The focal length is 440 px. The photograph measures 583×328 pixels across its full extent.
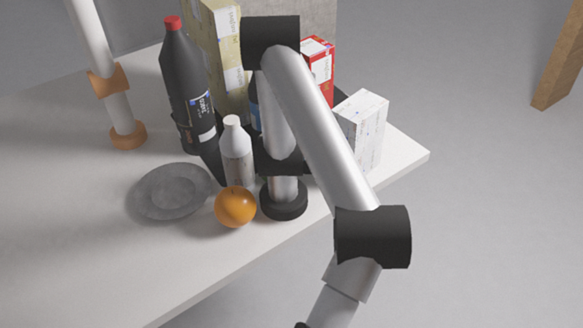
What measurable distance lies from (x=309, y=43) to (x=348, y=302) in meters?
0.619

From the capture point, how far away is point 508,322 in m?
1.627

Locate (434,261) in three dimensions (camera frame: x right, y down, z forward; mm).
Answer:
(589, 404, 1822)

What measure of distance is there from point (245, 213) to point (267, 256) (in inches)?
3.67

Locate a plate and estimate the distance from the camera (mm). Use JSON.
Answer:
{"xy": [172, 191], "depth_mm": 931}

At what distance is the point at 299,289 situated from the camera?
1.751m

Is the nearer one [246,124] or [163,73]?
[163,73]

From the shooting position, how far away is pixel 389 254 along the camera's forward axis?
483mm

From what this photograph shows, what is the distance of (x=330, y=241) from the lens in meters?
1.915

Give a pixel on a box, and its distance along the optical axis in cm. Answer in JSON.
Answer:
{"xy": [220, 53], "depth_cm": 92.9}

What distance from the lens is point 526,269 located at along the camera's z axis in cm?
178.1

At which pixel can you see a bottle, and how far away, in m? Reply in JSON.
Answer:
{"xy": [237, 154], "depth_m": 0.847}

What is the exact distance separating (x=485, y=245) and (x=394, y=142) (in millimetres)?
1103

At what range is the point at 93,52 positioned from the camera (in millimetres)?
872

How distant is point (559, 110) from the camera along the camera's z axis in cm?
250.5

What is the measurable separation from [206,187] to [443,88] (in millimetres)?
2155

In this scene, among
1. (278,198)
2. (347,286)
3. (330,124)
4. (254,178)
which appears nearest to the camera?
(347,286)

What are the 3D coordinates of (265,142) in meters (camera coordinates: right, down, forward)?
(-0.044, -0.036, 0.754)

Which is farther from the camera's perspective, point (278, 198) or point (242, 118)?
point (242, 118)

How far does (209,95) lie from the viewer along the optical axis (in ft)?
3.087
